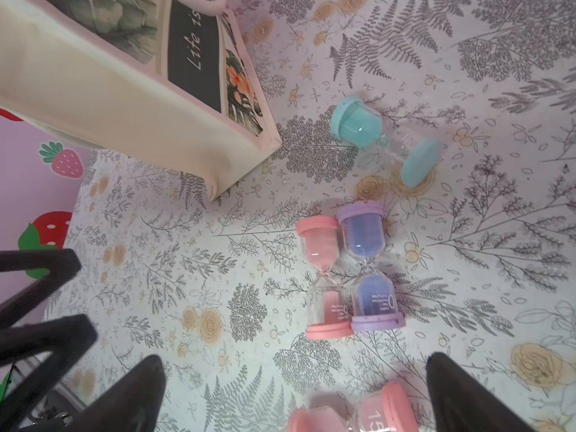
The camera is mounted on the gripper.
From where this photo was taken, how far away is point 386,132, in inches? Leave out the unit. 11.0
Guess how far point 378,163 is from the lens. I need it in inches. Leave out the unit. 10.9
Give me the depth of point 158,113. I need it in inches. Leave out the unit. 10.7
